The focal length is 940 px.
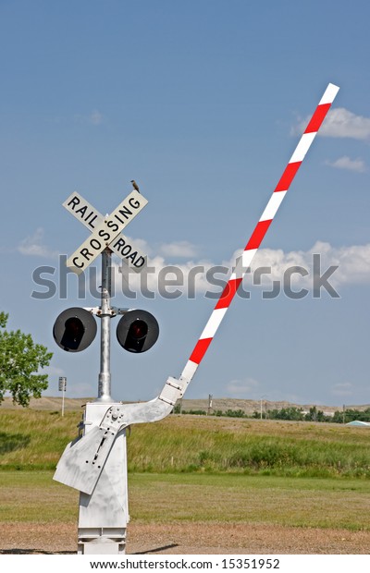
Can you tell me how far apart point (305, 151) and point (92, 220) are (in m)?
2.46

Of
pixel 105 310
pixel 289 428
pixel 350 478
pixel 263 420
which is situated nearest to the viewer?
pixel 105 310

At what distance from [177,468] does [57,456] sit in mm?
9087

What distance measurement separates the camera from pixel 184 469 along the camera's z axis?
34125 mm

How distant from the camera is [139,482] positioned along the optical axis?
2770cm

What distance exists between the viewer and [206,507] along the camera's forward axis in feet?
63.3

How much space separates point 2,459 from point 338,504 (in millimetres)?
24624

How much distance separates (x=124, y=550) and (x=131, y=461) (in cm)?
2688

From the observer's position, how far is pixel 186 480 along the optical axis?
29.3 m

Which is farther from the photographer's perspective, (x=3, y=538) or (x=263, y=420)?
(x=263, y=420)

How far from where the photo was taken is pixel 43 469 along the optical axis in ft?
122

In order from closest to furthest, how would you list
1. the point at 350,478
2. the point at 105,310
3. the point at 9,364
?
the point at 105,310 → the point at 350,478 → the point at 9,364

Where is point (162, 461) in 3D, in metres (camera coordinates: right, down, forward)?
(-0.88, 6.83, 36.66)

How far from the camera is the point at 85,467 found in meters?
9.70

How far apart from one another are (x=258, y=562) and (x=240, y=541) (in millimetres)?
4477

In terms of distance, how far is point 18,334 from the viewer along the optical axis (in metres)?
46.8

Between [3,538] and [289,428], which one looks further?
[289,428]

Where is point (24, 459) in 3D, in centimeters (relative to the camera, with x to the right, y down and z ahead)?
(-721, 779, 4228)

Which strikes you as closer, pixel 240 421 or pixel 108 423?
pixel 108 423

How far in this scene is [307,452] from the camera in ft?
114

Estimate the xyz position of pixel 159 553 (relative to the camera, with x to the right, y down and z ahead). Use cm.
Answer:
(-32, 336, 1186)

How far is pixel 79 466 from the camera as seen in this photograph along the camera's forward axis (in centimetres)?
971

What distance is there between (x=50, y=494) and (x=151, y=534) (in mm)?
10403
